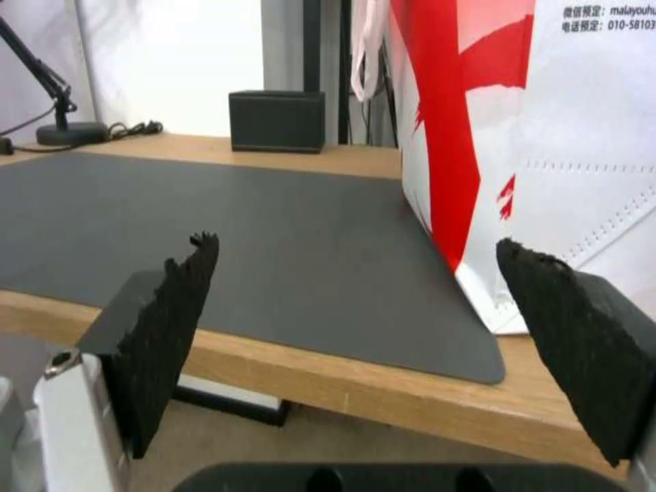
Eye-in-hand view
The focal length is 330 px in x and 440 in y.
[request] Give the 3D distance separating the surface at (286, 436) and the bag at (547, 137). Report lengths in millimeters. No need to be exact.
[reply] around 1182 mm
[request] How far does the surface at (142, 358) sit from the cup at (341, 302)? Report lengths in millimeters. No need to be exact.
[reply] I'd need a view that shows the cup, and this one doesn't.
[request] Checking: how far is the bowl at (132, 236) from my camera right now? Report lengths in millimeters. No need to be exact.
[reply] This photo doesn't show any bowl.
